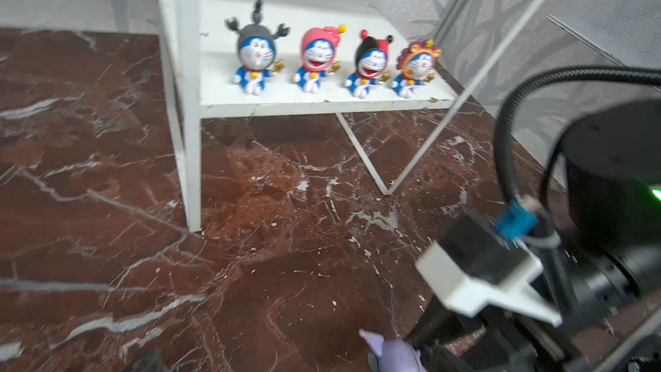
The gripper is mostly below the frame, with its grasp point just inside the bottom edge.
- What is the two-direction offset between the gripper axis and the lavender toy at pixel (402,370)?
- 0.081m right, then 0.109m down.
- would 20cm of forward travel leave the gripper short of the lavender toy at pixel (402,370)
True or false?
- False.
